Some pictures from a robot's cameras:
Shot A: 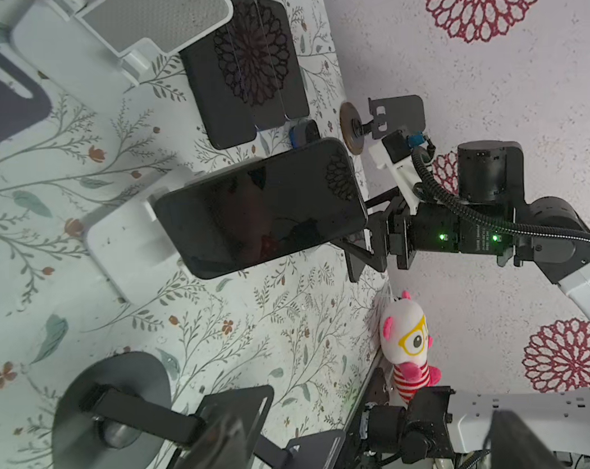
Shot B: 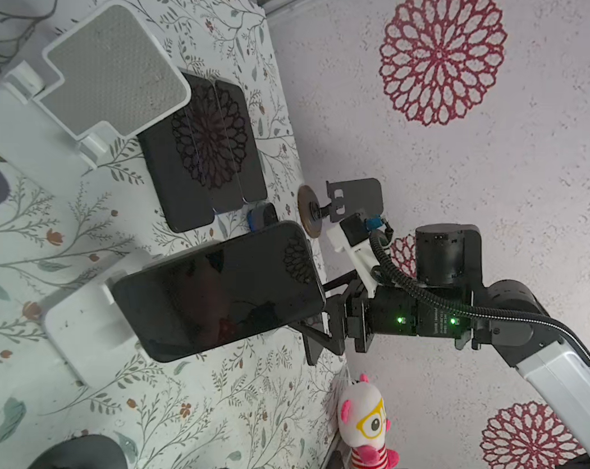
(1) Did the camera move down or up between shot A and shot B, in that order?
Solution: Up
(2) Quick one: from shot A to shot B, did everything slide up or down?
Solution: Down
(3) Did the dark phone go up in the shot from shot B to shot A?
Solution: Yes
